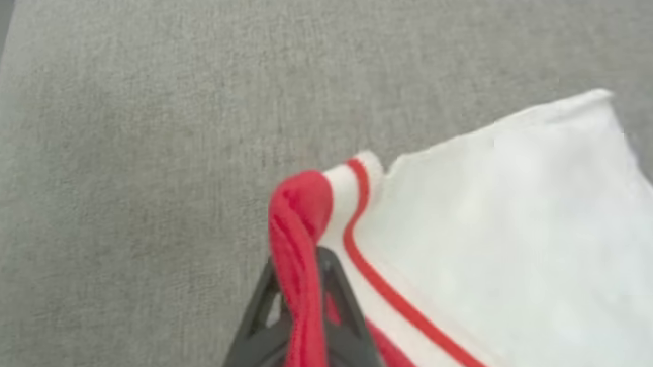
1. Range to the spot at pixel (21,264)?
174 millimetres.
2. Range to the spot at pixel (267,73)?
209 millimetres.
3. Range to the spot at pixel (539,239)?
156 millimetres.
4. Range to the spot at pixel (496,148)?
173 millimetres.
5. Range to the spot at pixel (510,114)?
195 millimetres.
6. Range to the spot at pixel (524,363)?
137 millimetres.
